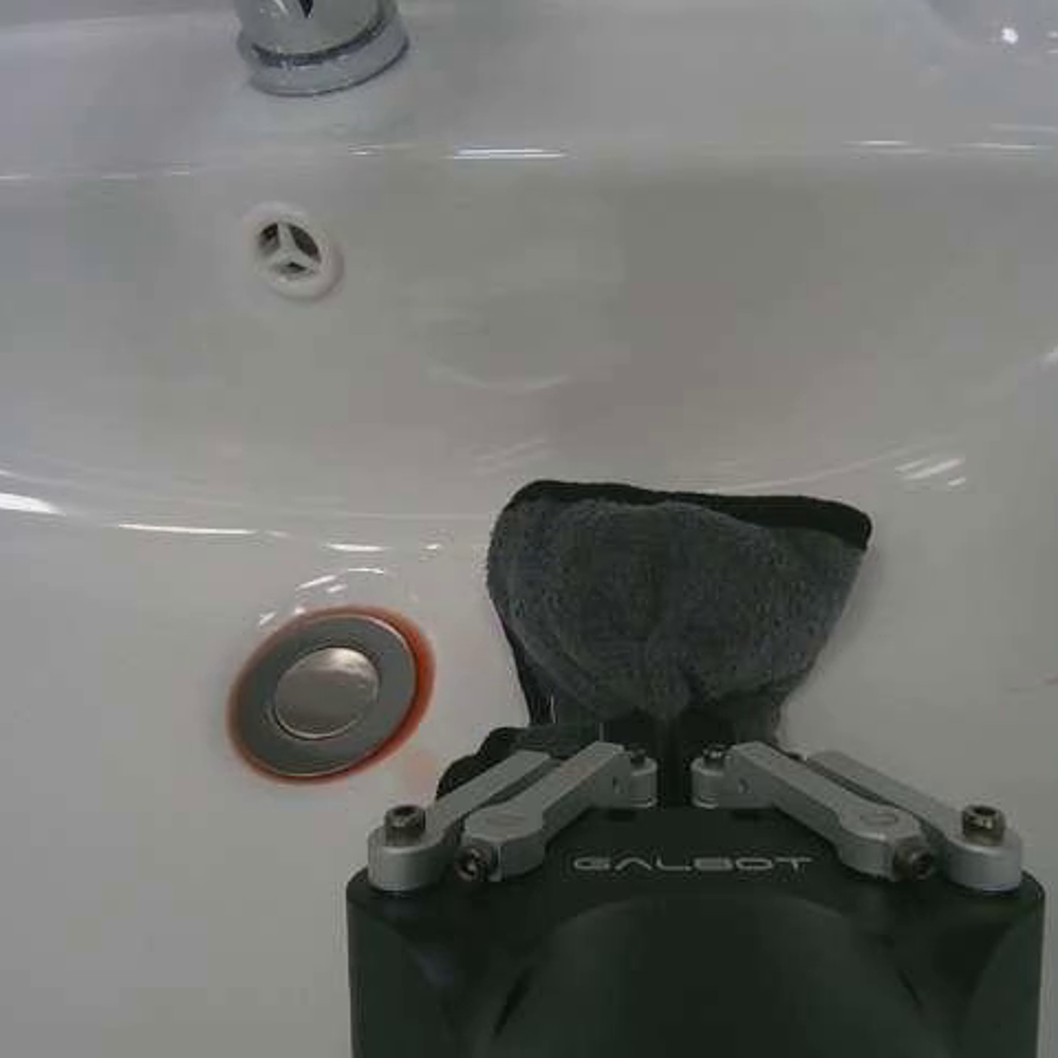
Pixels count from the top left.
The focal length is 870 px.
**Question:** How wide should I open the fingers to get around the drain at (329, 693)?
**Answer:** 6.2 cm

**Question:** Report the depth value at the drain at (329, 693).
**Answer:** 28.2 cm

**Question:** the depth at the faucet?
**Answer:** 23.6 cm

